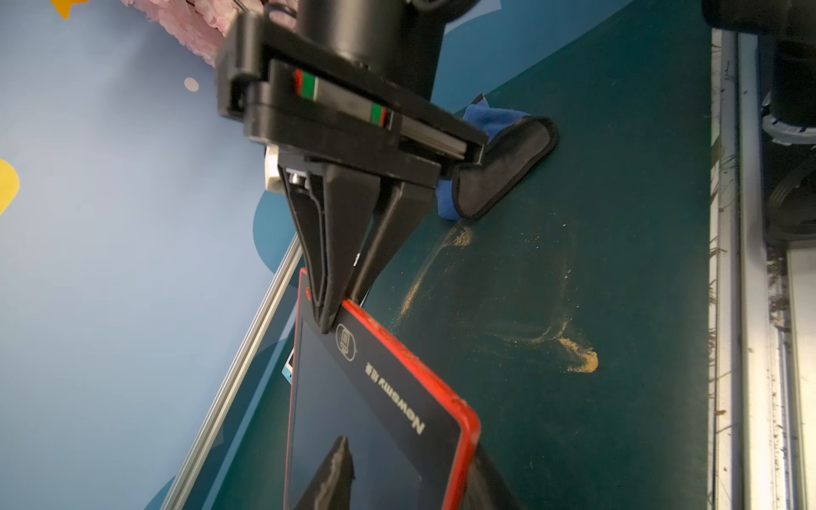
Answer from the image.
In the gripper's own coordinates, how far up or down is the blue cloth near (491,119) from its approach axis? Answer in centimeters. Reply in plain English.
The up/down move of the end effector in its own frame that lines it up with the blue cloth near (491,119) is 9.0 cm up.
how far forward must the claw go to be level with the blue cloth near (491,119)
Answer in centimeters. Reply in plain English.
The gripper's remaining advance to be level with the blue cloth near (491,119) is 35.3 cm.
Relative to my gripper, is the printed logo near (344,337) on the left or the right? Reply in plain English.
The printed logo near (344,337) lies to the gripper's left.
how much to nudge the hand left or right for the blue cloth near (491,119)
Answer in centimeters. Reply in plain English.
The left/right gap between the gripper fingers and the blue cloth near (491,119) measures 11.5 cm right.
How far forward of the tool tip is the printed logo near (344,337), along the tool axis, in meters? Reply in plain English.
In the pointing direction, the distance still to close between the jaws and the printed logo near (344,337) is 0.041 m.
